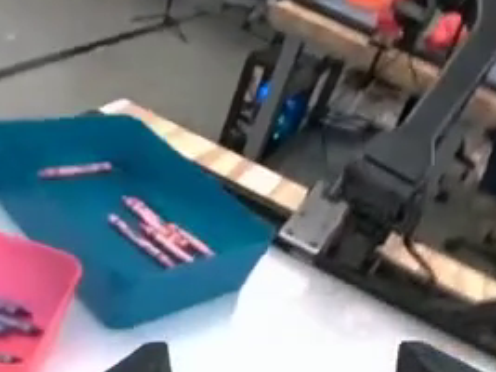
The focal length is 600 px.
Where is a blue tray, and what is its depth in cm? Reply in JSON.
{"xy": [134, 291], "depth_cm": 49.9}
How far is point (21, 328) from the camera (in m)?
0.475
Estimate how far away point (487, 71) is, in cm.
71.3
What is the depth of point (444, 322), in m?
0.698
